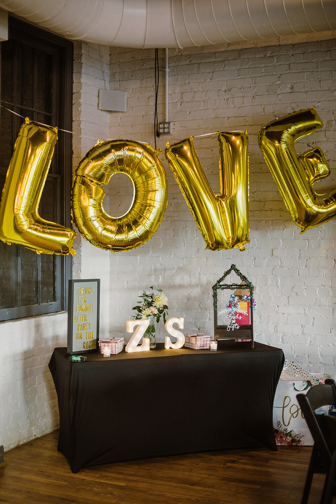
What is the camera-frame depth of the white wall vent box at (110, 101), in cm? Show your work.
Opposite edges: (98, 100), (126, 100)
Real span parallel to the image plane ~ 22.9 cm
Apparent span = 126 - 98 = 28 px
Focal length ~ 450 px
Distance from the camera = focal length * real span / apparent span = 450 * 22.9 / 28 = 368.0 cm
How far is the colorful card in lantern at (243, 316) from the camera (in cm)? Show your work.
Opposite edges: (242, 301), (243, 324)
Real span parallel to the image plane ~ 16.0 cm
Apparent span = sqrt((243 - 242)**2 + (324 - 301)**2) = 23 px
Distance from the camera = focal length * real span / apparent span = 450 * 16.0 / 23 = 313.0 cm
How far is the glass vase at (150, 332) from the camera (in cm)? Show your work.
Opposite edges: (150, 315), (150, 348)
Real span parallel to the image plane ~ 22.2 cm
Apparent span = 348 - 315 = 33 px
Distance from the camera = focal length * real span / apparent span = 450 * 22.2 / 33 = 302.7 cm
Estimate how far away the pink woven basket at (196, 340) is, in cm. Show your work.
Opposite edges: (184, 341), (210, 341)
Real span parallel to the image plane ~ 17.0 cm
Apparent span = 210 - 184 = 26 px
Distance from the camera = focal length * real span / apparent span = 450 * 17.0 / 26 = 294.2 cm
